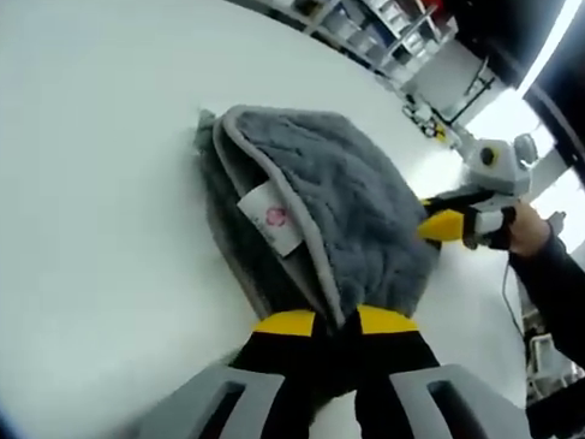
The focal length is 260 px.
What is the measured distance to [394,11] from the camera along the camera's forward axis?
6.854ft

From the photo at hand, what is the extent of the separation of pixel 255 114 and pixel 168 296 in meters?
0.108

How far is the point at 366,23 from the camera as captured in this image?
2.814 meters

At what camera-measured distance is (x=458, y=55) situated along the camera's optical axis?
403.5 centimetres

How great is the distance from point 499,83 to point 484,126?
45.28 inches

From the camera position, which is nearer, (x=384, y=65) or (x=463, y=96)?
(x=463, y=96)

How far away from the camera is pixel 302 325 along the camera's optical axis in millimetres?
98

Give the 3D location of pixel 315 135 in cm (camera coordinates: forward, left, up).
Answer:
(15.4, -1.4, 5.3)

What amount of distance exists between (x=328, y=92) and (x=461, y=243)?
1.327 feet

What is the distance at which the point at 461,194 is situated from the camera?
0.263 meters

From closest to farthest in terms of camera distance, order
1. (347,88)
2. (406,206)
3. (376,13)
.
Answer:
(406,206), (347,88), (376,13)

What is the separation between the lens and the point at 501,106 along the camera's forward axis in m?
3.736

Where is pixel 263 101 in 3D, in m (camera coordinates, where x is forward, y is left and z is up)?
(0.281, 0.038, 0.139)

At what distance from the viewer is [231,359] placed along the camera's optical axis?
4.46 inches

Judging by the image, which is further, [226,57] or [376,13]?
[376,13]

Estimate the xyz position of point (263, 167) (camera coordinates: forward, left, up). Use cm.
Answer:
(11.9, 1.4, 2.4)

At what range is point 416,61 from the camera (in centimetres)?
364.9

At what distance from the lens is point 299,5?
2101mm

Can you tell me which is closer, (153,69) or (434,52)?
(153,69)

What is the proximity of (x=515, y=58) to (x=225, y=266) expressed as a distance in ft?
17.972

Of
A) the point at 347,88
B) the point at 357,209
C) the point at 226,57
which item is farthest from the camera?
the point at 347,88

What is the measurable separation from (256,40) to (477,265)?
0.641 meters

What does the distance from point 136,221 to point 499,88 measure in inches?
252.86
